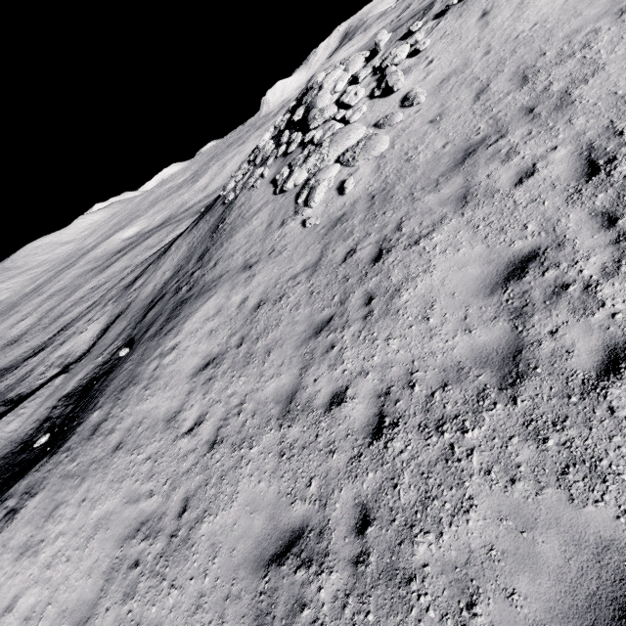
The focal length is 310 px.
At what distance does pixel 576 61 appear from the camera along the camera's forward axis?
7.32 metres

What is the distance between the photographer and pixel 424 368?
5.29m

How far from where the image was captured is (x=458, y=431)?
4402 mm

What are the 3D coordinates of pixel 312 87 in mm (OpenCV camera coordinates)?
(-27, -12538, 17406)

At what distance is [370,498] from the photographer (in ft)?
14.9

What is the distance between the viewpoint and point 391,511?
429cm

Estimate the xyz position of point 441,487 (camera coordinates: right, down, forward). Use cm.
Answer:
(169, 230, 412)

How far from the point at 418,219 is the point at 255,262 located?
651cm

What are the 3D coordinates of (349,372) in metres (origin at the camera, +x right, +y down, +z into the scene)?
(0.72, 1.17, 6.16)

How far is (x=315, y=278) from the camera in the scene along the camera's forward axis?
28.9 ft

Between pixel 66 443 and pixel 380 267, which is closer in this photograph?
pixel 380 267

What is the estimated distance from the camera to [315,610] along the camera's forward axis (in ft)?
13.4

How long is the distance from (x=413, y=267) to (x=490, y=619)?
5.43 meters

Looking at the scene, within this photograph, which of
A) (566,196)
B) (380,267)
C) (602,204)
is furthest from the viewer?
(380,267)

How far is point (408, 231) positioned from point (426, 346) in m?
3.29

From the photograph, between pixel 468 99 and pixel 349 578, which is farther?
pixel 468 99

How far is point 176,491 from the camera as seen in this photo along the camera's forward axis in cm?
693

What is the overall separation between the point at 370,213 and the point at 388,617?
332 inches

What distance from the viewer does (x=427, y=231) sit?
23.3ft

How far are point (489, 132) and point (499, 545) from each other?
28.4ft

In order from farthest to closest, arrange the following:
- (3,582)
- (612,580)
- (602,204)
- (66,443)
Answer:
(66,443) → (3,582) → (602,204) → (612,580)

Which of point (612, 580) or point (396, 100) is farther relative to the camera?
point (396, 100)

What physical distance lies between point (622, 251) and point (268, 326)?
724cm
